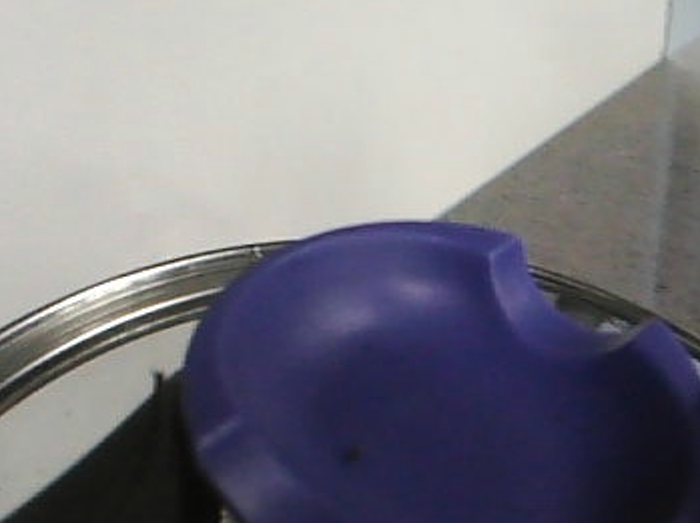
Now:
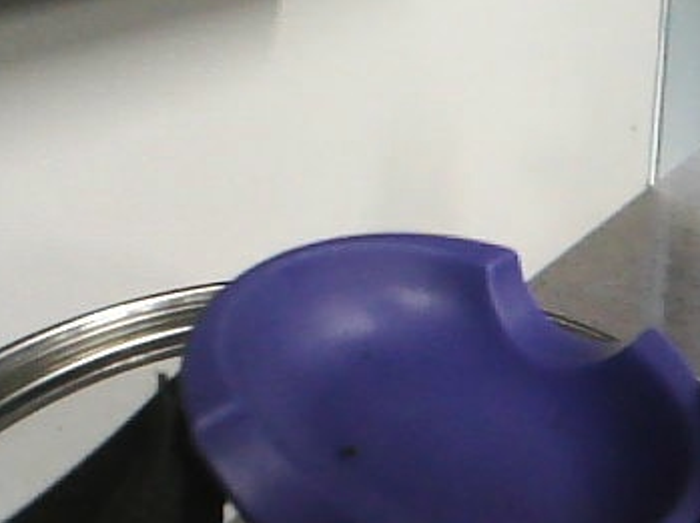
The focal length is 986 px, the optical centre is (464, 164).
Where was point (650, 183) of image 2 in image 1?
[665, 54]
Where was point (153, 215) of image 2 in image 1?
[127, 43]
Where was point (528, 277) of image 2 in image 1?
[534, 146]
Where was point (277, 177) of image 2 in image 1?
[269, 12]
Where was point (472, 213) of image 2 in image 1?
[479, 72]
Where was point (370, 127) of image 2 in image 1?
out of view
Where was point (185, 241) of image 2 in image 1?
[164, 77]
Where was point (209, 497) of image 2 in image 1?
on the gripper
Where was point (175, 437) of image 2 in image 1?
on the gripper
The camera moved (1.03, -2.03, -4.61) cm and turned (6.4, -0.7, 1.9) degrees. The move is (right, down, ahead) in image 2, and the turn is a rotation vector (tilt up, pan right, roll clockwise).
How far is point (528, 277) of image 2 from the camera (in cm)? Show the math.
Match in image 1: (534, 146)
Lens distortion: small
Corrected for the turn = (534, 146) rotated by (-6.4, 0.7, -1.9) degrees = (548, 254)
Parallax in y = 254 − 277 = -23 px
Pixels from centre = 254 − 164 = 90 px
Depth = (focal length × move down − pixels from centre × move ahead) / parallax = (986 × (-2.03) − 90 × (-4.61)) / (-23) = (-2001.58 − (-414.9)) / (-23) = -1586.68 / (-23) = 69.0 cm
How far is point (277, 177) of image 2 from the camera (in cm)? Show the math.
Match in image 1: (269, 12)
Lens distortion: small
Corrected for the turn = (269, 12) rotated by (-6.4, 0.7, -1.9) degrees = (280, 130)
Parallax in y = 130 − 177 = -47 px
Pixels from centre = 130 − 164 = -34 px
Depth = (focal length × move down − pixels from centre × move ahead) / parallax = (986 × (-2.03) − (-34) × (-4.61)) / (-47) = (-2001.58 − 156.74) / (-47) = -2158.32 / (-47) = 45.9 cm
